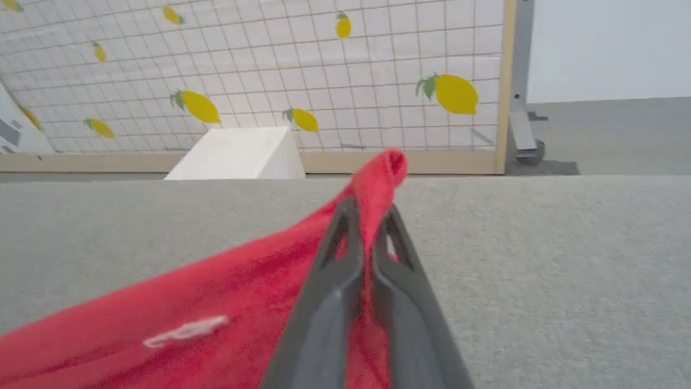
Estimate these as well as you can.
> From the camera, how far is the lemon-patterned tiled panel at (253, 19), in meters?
That's 0.782 meters.
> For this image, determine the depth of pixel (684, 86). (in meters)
I'd estimate 0.842 meters.
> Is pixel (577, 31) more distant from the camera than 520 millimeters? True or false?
true
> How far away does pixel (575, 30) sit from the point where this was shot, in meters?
Roughly 0.818 meters.
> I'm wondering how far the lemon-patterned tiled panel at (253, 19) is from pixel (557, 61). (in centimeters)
My estimate is 67.1 centimeters.
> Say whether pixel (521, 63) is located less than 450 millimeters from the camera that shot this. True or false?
false
